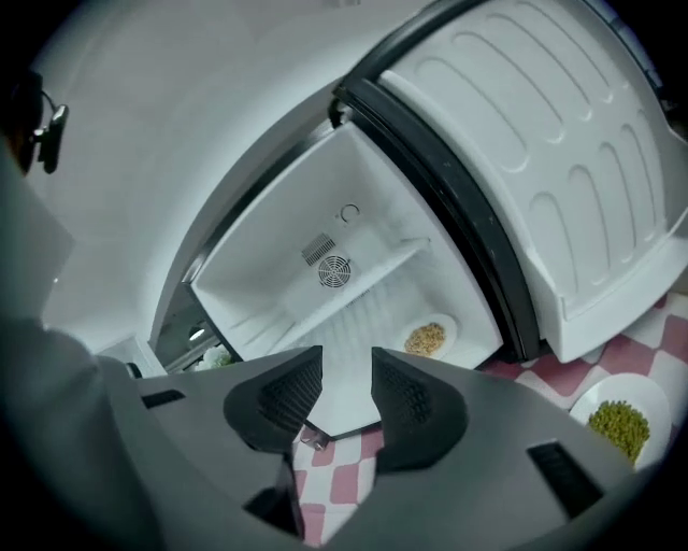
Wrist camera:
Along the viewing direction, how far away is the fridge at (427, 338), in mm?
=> Approximately 311mm
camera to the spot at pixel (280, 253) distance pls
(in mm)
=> Approximately 398mm
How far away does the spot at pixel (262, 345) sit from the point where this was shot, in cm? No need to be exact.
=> Approximately 29cm
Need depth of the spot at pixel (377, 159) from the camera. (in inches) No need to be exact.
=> Approximately 7in
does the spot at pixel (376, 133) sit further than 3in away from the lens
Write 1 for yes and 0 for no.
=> 1
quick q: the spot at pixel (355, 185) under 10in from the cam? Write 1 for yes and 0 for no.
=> 0
